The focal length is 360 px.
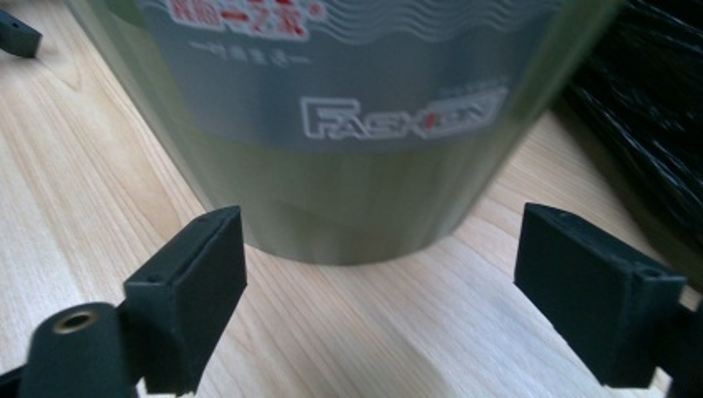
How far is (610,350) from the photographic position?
2.61 inches

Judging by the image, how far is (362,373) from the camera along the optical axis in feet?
0.403

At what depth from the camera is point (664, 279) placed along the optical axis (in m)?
0.061

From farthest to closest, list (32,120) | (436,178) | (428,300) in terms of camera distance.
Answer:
(32,120) → (428,300) → (436,178)

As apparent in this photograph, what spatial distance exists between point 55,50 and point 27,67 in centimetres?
2.2

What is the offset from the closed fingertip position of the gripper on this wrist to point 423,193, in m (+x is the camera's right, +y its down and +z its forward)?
(0.015, -0.008, 0.004)

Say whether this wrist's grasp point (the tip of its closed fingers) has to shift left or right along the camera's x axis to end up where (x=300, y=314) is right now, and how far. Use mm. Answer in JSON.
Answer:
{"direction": "left", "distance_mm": 27}

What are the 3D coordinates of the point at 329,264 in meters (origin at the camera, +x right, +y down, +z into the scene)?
(-0.009, 0.027, 0.148)

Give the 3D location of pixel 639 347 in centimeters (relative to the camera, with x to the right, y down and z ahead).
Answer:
(5.2, 2.7, 6.5)

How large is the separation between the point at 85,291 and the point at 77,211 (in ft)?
0.138

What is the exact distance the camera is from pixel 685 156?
0.539 feet

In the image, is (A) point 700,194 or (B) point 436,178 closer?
(B) point 436,178

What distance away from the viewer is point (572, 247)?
0.246 feet

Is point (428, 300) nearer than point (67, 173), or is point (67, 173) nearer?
point (428, 300)

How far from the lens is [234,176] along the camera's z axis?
0.112m

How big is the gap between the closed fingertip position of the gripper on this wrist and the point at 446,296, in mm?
52

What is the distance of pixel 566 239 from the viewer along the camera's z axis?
0.077 metres

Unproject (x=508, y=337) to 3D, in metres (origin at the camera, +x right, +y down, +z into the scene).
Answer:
(0.058, 0.051, 0.133)

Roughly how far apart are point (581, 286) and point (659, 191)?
0.468 feet

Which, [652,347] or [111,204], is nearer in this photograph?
[652,347]

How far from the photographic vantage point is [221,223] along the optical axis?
3.24 inches

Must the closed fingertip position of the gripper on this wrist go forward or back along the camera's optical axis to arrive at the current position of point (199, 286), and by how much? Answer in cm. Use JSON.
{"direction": "back", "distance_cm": 4.3}

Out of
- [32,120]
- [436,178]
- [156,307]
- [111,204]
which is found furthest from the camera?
[32,120]

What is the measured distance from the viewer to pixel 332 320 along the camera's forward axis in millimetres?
134

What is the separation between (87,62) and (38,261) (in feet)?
0.486

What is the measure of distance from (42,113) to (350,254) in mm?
193

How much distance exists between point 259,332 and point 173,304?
7.6 centimetres
